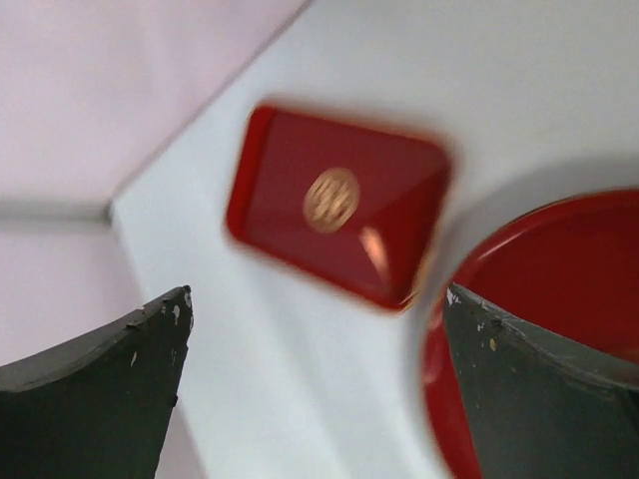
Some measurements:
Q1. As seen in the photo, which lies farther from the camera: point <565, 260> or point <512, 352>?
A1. point <565, 260>

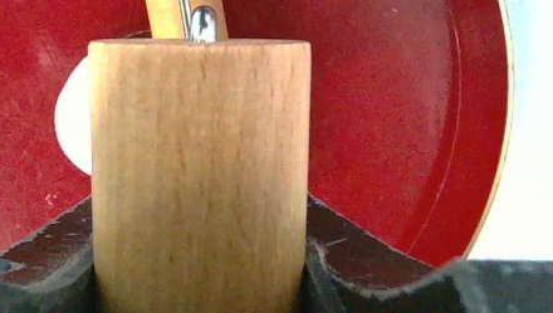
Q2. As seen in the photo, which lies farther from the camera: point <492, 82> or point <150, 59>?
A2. point <492, 82>

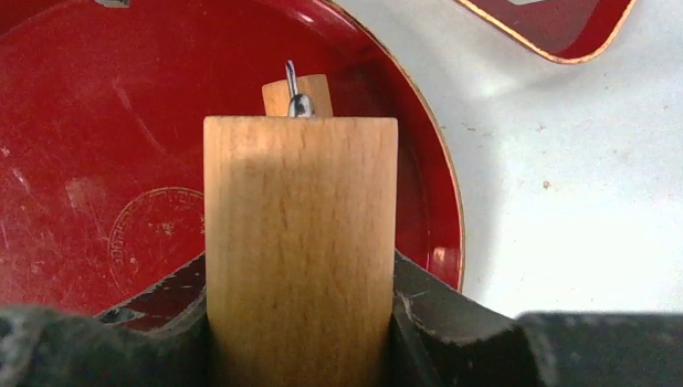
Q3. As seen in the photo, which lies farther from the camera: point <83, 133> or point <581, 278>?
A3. point <581, 278>

